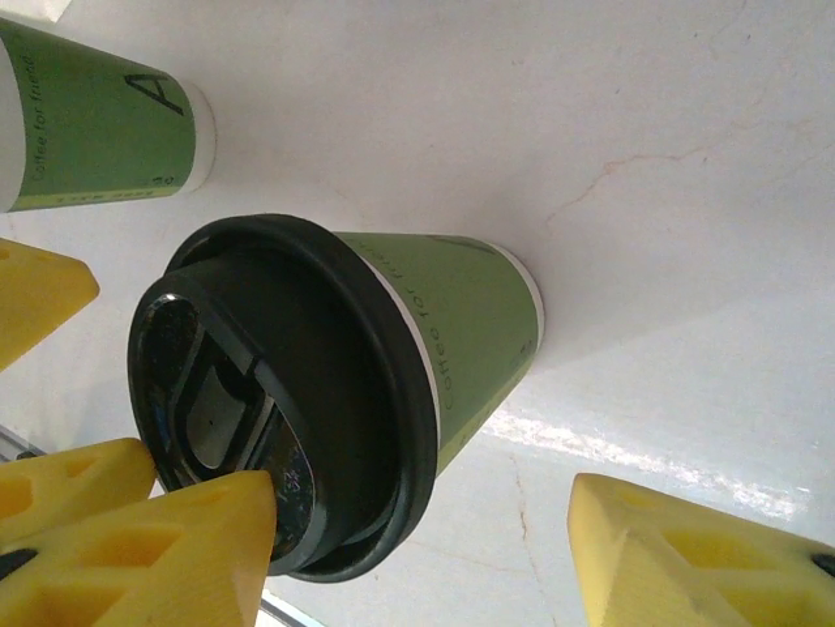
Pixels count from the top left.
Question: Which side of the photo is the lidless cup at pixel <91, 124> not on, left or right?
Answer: right

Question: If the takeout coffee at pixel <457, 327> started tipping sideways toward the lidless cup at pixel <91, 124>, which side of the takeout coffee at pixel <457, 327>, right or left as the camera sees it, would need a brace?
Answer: left

